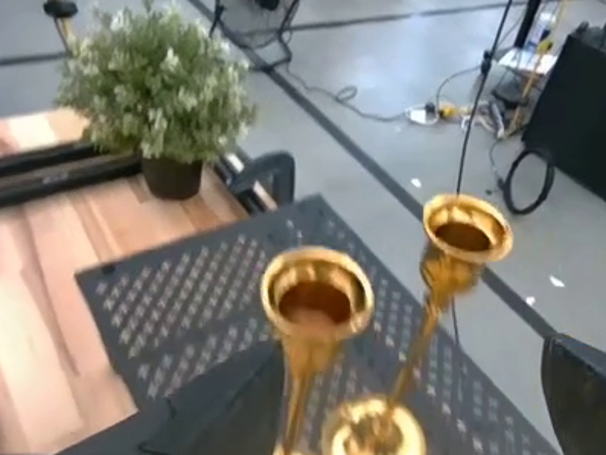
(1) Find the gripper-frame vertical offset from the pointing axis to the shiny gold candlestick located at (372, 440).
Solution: 0.147 metres down
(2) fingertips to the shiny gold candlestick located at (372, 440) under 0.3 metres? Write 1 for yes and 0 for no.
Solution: 1
